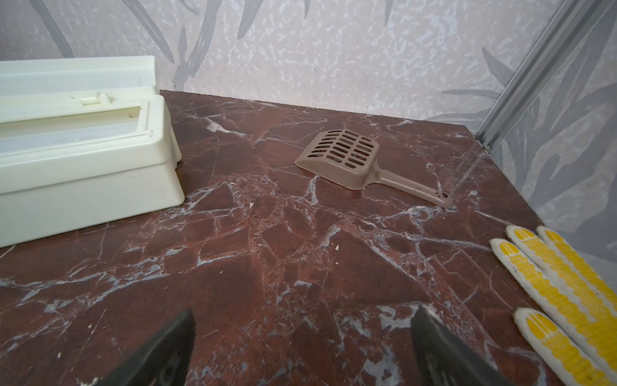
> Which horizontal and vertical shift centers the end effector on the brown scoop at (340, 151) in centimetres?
right 5.0 and up 0.8
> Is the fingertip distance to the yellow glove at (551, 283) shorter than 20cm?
No.
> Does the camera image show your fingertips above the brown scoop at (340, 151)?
No.
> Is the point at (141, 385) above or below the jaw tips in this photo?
Below.
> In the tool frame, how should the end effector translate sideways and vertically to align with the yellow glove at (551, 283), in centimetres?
right 22.9 and down 6.9
